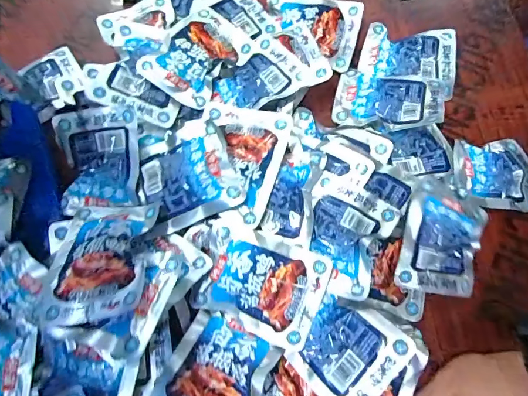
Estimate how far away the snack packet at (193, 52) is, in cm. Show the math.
Edge pixels: (229, 22), (164, 92)
Physical span: about 11.6 cm
Span in pixels = sqrt((229 - 164)^2 + (92 - 22)^2) = 96 px
Focal length: about 350 px
Depth = focal length * physical span / span in pixels = 350 * 11.6 / 96 = 42.3 cm
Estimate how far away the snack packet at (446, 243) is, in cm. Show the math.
Edge pixels: (434, 176), (411, 289)
Physical span: about 13.3 cm
Span in pixels = sqrt((434 - 411)^2 + (289 - 176)^2) = 115 px
Depth = focal length * physical span / span in pixels = 350 * 13.3 / 115 = 40.5 cm
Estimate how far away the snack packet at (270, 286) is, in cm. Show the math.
Edge pixels: (192, 289), (307, 333)
Physical span: about 12.8 cm
Span in pixels = sqrt((307 - 192)^2 + (333 - 289)^2) = 123 px
Depth = focal length * physical span / span in pixels = 350 * 12.8 / 123 = 36.4 cm
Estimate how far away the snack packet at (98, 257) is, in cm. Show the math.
Edge pixels: (106, 208), (106, 318)
Physical span: about 10.6 cm
Span in pixels = 318 - 208 = 110 px
Depth = focal length * physical span / span in pixels = 350 * 10.6 / 110 = 33.7 cm
